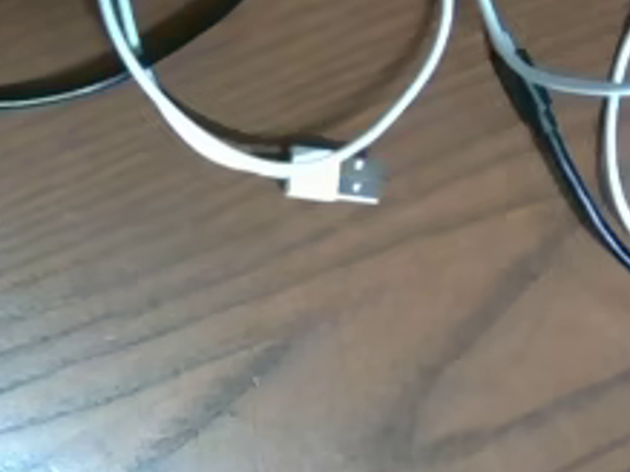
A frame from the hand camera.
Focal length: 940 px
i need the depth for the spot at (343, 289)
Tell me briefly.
In camera coordinates, the spot at (343, 289) has a depth of 27.2 cm.
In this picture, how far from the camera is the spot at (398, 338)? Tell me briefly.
The range from the camera to the spot at (398, 338) is 28.2 cm.
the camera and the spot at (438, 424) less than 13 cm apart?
Nope
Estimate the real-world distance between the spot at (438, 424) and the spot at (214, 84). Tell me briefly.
A string stretched from the spot at (438, 424) to the spot at (214, 84) would measure 12.1 cm.
